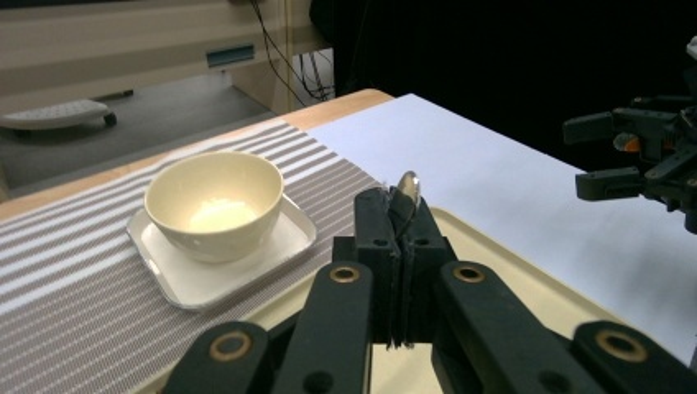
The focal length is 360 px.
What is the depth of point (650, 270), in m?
0.368
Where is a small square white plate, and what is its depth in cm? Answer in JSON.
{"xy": [194, 283], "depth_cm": 31.9}
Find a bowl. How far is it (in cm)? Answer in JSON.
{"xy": [214, 196], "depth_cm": 37.2}
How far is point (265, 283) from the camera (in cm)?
32.7
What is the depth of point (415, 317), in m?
0.083
